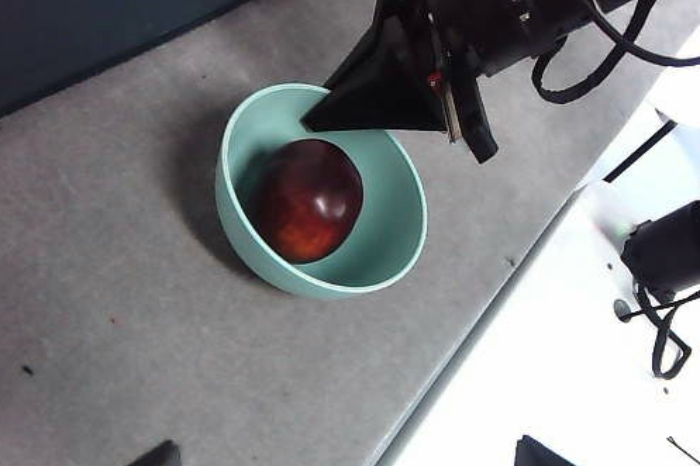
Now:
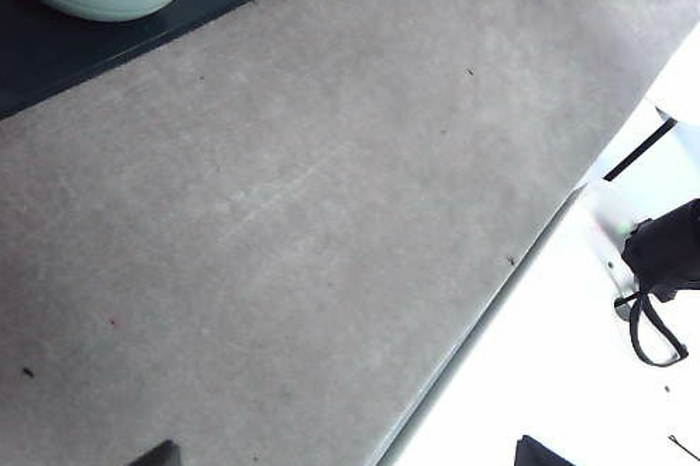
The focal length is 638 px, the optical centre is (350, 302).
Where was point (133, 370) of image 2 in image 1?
[133, 369]
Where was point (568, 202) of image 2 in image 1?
[568, 203]
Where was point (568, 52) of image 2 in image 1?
[568, 54]
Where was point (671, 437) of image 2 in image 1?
[669, 438]
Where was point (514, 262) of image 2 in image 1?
[514, 263]
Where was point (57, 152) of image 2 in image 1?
[57, 150]
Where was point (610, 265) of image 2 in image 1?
[609, 266]
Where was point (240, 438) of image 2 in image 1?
[239, 437]
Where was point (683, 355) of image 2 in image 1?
[682, 357]
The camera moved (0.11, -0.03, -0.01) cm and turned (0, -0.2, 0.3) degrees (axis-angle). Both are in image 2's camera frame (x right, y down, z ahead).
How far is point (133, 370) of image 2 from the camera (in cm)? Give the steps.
Same point in image 1: (133, 369)
Lens distortion: small
Corrected for the turn = (133, 369) rotated by (0, 0.2, -0.3) degrees = (136, 370)
Parallax in x = 136 − 133 = 3 px, too small to triangulate
Depth ≈ 30.8 cm
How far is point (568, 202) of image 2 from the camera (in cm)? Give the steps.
Same point in image 1: (568, 203)
Lens distortion: small
Corrected for the turn = (568, 203) rotated by (0, 0.2, -0.3) degrees = (570, 202)
Parallax in x = 570 − 568 = 2 px, too small to triangulate
Depth ≈ 53.0 cm
